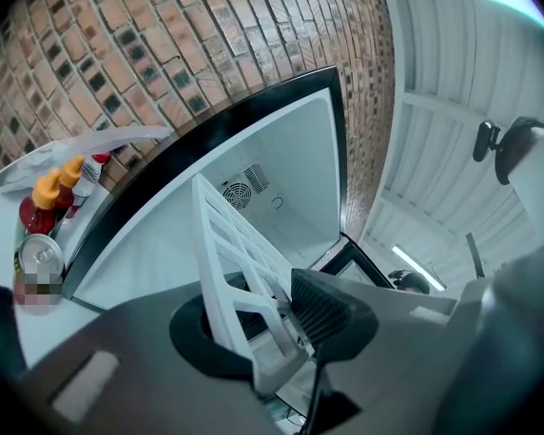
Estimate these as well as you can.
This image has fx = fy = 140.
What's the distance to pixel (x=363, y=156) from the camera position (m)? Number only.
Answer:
0.906
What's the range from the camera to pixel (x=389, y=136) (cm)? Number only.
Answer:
97.1
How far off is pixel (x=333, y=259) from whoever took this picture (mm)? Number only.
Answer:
368
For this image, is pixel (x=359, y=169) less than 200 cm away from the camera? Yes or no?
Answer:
yes
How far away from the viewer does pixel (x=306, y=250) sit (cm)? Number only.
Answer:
40.8
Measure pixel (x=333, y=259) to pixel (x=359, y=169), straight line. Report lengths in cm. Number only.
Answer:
93.6
